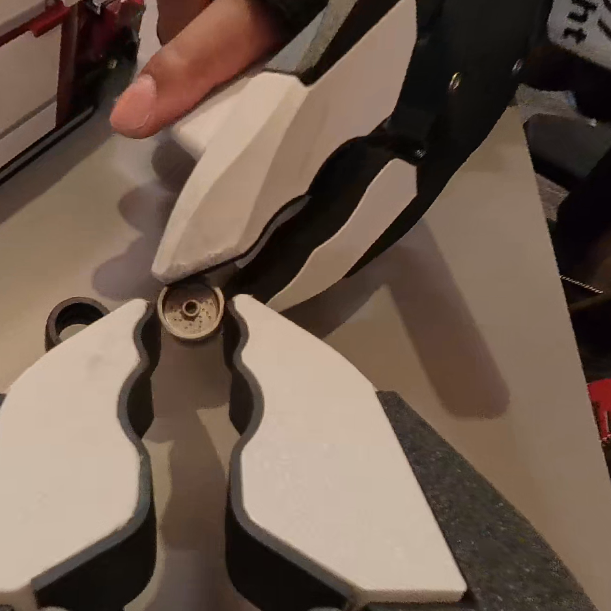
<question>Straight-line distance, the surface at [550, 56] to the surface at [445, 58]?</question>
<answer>17.0 centimetres</answer>
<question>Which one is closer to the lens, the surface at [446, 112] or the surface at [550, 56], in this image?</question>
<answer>the surface at [446, 112]</answer>
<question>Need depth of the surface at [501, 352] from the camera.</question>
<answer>26.9 centimetres</answer>
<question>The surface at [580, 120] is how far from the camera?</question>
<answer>54.9 centimetres</answer>
